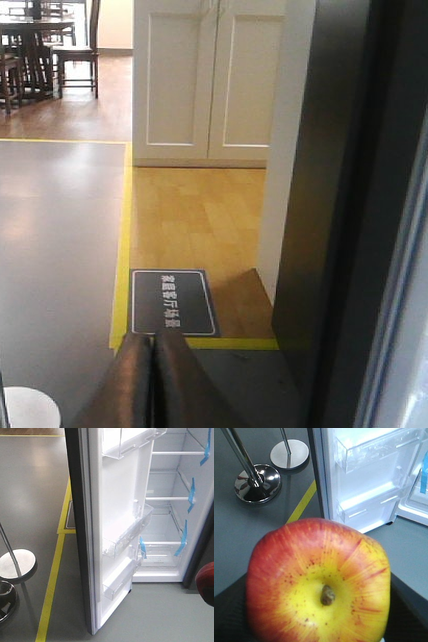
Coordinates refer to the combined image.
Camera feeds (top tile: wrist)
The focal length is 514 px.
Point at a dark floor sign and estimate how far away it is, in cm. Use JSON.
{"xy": [173, 302], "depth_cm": 184.7}
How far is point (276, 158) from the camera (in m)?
1.811
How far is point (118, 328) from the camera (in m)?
1.699
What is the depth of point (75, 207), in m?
2.652
